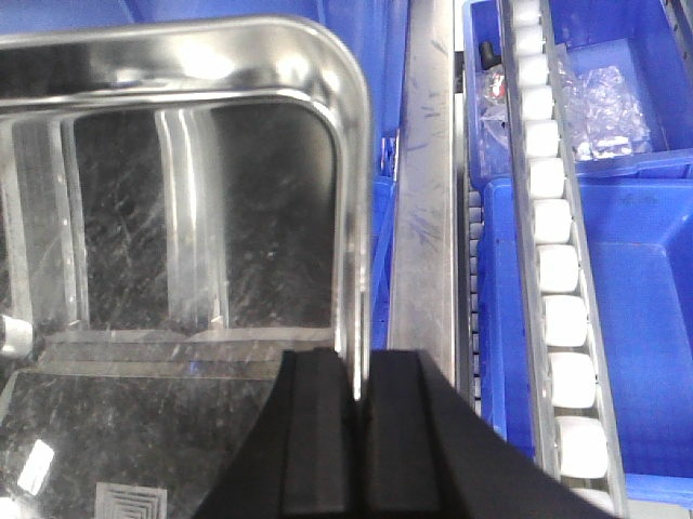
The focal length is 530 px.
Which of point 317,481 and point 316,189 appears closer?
point 317,481

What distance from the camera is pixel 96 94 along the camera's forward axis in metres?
0.205

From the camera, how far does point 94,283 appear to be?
0.206 m

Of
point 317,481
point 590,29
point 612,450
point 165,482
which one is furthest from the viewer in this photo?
point 590,29

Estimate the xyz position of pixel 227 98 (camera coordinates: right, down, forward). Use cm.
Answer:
(-4.3, -5.2, 19.6)

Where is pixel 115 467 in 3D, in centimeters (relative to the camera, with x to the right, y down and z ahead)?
(-8.0, 7.9, 18.6)

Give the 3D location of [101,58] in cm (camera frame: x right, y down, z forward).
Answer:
(-8.9, -6.6, 19.5)

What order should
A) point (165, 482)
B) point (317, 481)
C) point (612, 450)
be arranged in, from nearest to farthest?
point (317, 481) < point (165, 482) < point (612, 450)

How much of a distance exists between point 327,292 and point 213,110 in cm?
7.9

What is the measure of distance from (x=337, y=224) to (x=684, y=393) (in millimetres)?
769

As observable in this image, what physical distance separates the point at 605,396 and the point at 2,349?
0.280 metres

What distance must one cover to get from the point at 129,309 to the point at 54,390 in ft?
0.138

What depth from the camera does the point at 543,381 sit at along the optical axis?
0.298 metres

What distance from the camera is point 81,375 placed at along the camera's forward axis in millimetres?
200

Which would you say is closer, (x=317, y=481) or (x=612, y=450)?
(x=317, y=481)

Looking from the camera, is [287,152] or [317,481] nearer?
[317,481]

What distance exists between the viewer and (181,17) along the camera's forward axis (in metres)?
0.342

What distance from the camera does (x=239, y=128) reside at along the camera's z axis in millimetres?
193

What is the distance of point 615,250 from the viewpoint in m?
0.888

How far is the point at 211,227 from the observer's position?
0.192m

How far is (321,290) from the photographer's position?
0.602ft

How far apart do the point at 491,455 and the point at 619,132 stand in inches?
38.57

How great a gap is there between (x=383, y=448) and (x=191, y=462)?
0.390 feet
